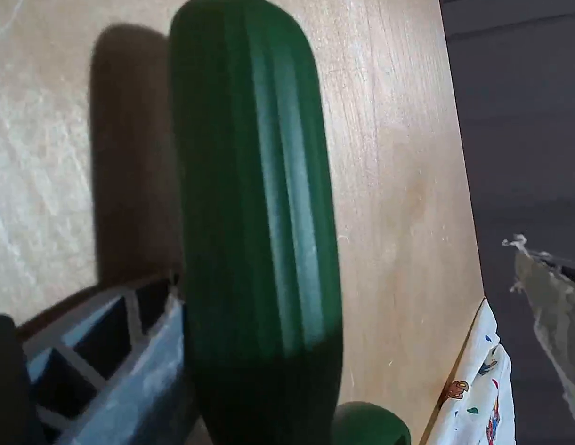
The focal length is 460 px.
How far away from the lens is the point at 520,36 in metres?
0.863

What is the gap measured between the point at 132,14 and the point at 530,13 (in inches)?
38.83

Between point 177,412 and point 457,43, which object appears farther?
point 457,43

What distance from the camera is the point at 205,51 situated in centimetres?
8.5

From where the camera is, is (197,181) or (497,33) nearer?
(197,181)

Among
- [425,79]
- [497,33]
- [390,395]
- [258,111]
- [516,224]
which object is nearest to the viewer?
[258,111]

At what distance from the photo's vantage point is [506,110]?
3.066 feet

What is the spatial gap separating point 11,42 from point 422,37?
30.3cm

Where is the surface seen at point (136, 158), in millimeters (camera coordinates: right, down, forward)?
(-35, -14, 111)

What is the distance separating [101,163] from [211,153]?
3.1cm

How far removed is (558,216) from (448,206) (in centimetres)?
77.6

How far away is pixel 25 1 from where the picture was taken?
8.6 centimetres

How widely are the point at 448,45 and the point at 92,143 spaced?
39.59 inches

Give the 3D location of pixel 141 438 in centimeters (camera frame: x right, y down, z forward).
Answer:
(-2.5, 3.7, 8.4)

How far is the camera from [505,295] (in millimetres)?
1086

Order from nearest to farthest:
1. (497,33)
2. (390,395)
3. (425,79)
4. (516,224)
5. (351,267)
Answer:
1. (351,267)
2. (390,395)
3. (425,79)
4. (497,33)
5. (516,224)

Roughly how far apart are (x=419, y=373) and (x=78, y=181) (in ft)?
0.751

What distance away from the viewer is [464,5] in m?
0.898

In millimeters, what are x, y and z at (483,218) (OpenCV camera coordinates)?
(459, 4, 1049)

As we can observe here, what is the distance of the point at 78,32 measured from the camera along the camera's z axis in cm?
9.6

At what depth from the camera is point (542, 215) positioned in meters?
0.977

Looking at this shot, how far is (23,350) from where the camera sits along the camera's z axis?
7.7 centimetres

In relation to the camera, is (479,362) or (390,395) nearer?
(390,395)
